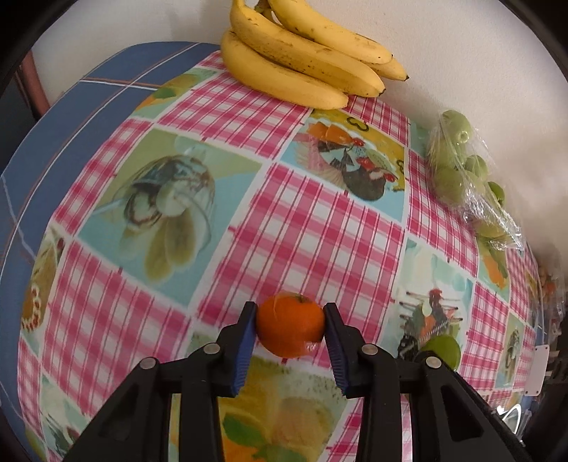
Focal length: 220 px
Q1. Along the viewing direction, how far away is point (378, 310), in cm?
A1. 14.6 cm

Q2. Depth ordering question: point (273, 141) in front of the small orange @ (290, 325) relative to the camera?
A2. no

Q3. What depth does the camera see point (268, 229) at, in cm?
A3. 14.5 cm

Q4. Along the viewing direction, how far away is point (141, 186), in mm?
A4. 134 mm

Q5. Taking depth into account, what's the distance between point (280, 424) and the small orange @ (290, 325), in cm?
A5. 8.0 cm

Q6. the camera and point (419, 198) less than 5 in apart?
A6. no

